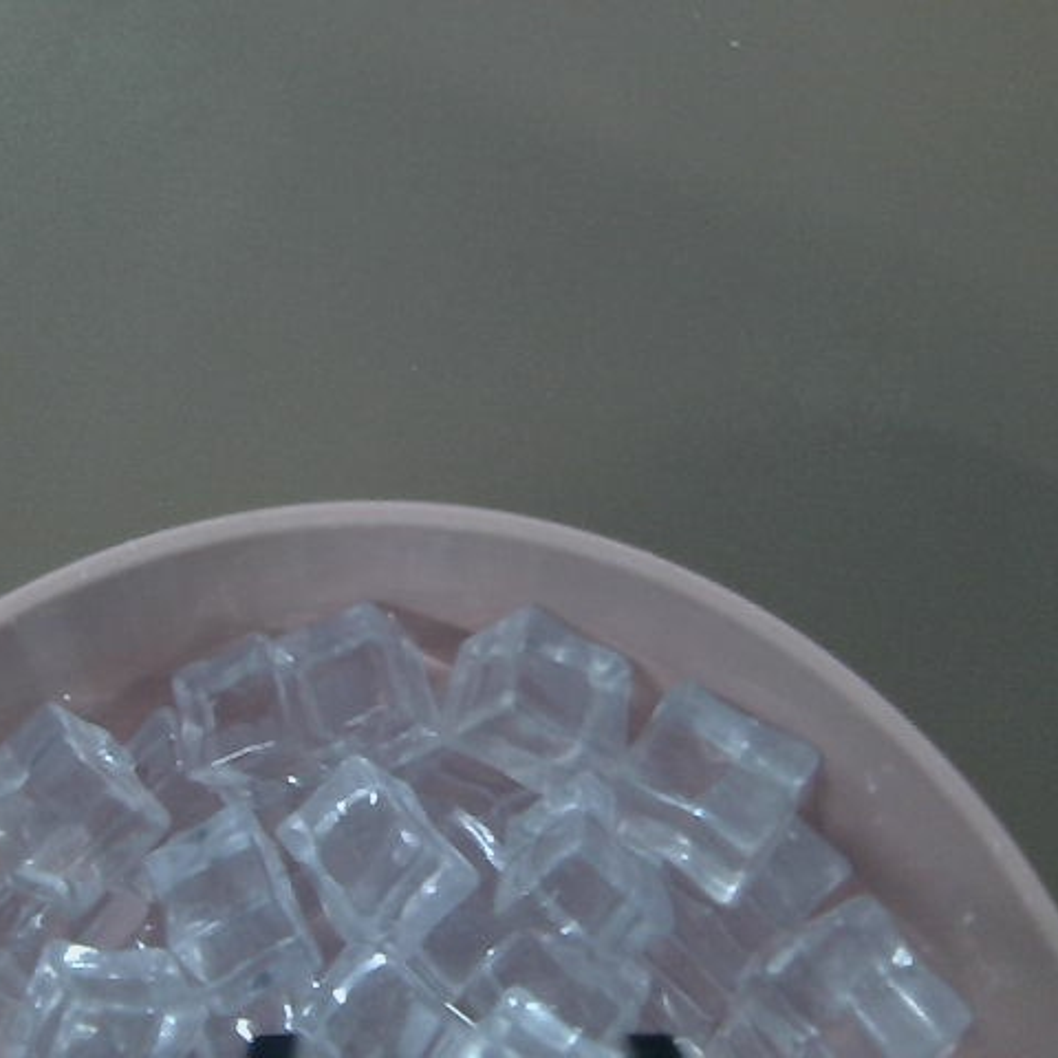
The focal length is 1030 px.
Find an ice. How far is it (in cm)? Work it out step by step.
Pixel: (71, 821)
Endpoints: (5, 742), (125, 878)
Apparent size = √((125 - 5)² + (878 - 742)²) = 181 px
Real size ≈ 3.0 cm
Distance = focal length · real size / apparent size = 1030 · 3.0 / 181 = 17.1 cm
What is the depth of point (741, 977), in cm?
16.7
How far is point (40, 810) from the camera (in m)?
0.168
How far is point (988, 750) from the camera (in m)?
0.238
